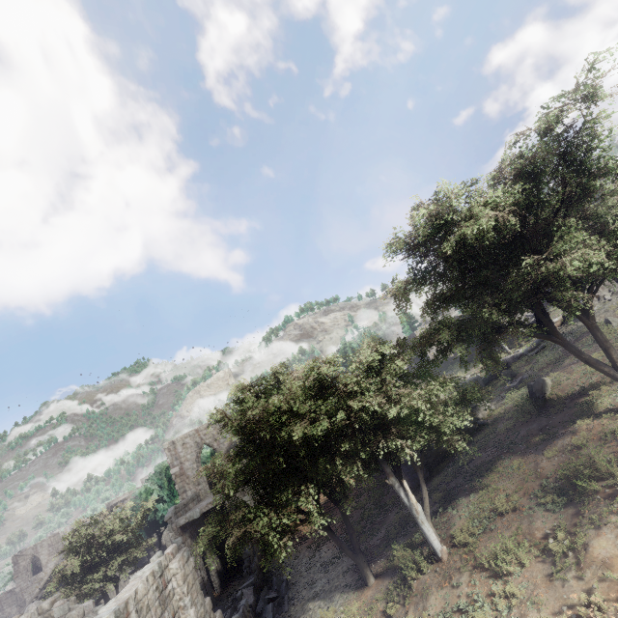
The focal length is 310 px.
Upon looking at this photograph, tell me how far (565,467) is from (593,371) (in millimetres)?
8739

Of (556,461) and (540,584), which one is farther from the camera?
(556,461)

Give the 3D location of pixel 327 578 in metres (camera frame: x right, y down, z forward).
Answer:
(0.99, 14.18, 16.23)

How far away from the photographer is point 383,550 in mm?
15070

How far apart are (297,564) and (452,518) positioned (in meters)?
11.7

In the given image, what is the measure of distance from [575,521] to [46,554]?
71442 millimetres

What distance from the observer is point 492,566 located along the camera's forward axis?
31.7 feet

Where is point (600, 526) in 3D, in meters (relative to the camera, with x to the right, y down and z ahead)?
(8.05, 6.02, 8.55)

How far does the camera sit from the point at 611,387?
46.7ft

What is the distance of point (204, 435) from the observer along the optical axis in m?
26.0

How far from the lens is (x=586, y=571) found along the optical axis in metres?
7.87

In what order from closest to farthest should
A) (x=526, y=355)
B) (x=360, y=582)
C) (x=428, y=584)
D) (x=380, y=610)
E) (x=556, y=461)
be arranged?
(x=428, y=584) < (x=380, y=610) < (x=556, y=461) < (x=360, y=582) < (x=526, y=355)

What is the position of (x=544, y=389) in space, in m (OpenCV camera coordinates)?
(12.98, 4.45, 17.06)

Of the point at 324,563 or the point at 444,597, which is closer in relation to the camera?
the point at 444,597

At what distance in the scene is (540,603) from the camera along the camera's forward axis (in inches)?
314

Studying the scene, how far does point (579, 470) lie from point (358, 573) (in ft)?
36.0

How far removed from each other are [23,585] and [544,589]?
72.6m

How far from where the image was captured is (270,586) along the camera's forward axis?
722 inches

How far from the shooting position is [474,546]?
10.8 metres

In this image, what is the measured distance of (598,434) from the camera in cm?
1195

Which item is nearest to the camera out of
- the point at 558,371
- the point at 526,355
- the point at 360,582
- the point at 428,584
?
the point at 428,584

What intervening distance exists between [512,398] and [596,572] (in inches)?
552

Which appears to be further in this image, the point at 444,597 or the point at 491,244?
the point at 491,244
